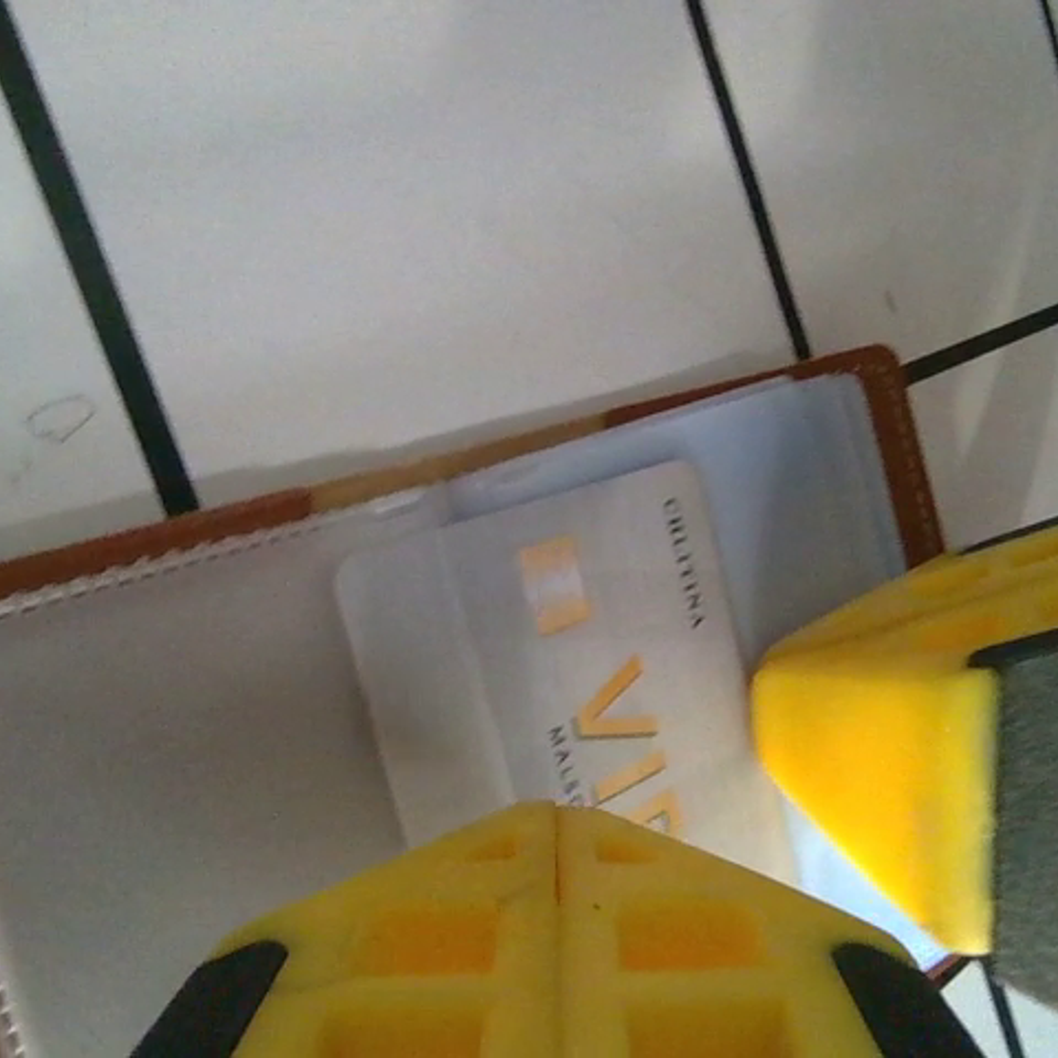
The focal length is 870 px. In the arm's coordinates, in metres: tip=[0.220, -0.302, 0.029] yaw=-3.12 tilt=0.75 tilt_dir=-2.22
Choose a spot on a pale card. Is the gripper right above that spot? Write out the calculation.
Pale card: at (583, 640)
Going straight down, the gripper lands at: (487, 824)
Error right in the picture: about 0.013 m
Error up in the picture: about 0.023 m
Picture right, in the arm's axes = (cos(yaw), sin(yaw)) = (cos(-3.12), sin(-3.12)) = (-1.000, -0.022)
Picture up, in the arm's axes = (-sin(yaw), cos(yaw)) = (0.022, -1.000)
Move = error right * picture right + error up * picture up = 0.013 * (-1.000, -0.022) + 0.023 * (0.022, -1.000) = (-0.012, -0.023) m
New position = tip + move = (0.220, -0.302) + (-0.012, -0.023) = (0.208, -0.325) m
Distance to move = sqrt((-0.012)^2 + (-0.023)^2) = 0.026 m
Lined up (within 0.02 m)? 0.026 >= 0.02, so no
